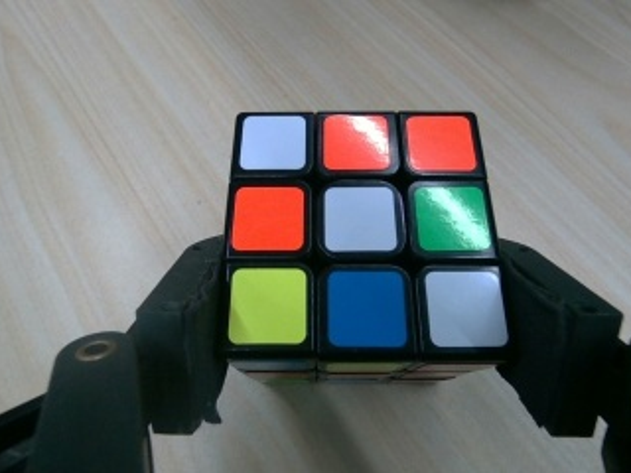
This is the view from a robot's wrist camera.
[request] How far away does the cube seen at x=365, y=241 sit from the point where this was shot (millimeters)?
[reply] Looks like 82mm.
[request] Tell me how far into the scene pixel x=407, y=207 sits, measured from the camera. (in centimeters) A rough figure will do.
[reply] Roughly 8cm from the viewpoint.
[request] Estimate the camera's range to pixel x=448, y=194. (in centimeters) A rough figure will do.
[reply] Roughly 8cm from the viewpoint.
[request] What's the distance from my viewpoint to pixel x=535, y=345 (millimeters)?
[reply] 73mm from the camera.
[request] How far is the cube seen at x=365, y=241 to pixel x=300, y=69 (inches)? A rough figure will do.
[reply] approx 5in
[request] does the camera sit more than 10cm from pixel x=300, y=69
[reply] Yes
